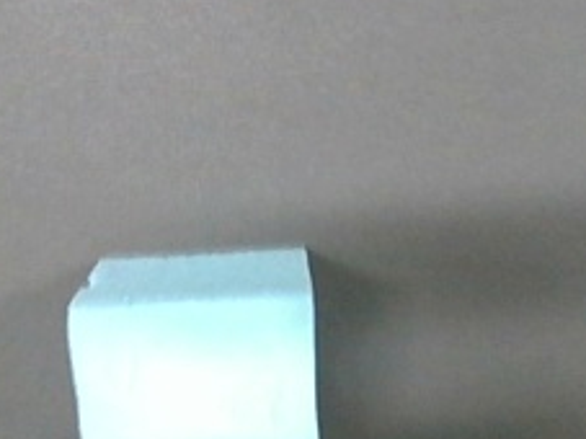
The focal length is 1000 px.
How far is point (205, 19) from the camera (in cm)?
27.6
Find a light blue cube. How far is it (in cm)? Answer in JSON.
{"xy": [192, 347], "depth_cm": 22.9}
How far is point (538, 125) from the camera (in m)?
0.279
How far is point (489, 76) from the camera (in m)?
0.277
